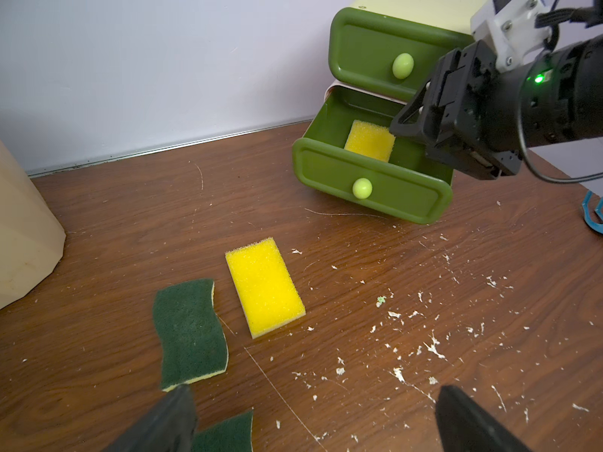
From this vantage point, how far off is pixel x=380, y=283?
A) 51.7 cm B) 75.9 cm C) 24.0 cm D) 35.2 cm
D

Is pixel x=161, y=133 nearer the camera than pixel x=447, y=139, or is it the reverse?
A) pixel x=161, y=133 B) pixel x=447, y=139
B

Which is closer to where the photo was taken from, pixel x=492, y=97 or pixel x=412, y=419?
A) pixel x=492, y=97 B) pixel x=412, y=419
A

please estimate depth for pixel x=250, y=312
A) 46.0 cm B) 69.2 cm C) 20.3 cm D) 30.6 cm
D

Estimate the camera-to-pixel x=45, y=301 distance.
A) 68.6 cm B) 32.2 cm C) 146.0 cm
B

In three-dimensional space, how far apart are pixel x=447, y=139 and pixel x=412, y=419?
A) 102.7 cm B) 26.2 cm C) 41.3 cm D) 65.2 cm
B

